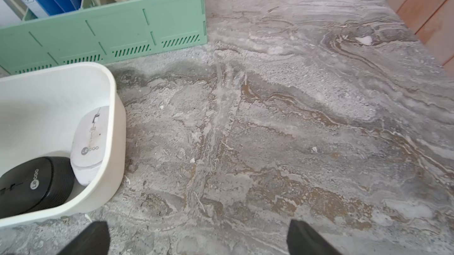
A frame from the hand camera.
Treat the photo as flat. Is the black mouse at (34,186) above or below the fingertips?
Above.
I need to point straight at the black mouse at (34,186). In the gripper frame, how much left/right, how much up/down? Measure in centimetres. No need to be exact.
Left: 18 cm and down: 8 cm.
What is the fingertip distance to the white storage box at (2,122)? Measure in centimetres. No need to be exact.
37 cm.
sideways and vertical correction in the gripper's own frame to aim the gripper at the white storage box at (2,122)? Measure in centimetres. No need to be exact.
Left: 30 cm and down: 7 cm.
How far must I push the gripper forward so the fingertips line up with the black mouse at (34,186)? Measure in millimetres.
108 mm.
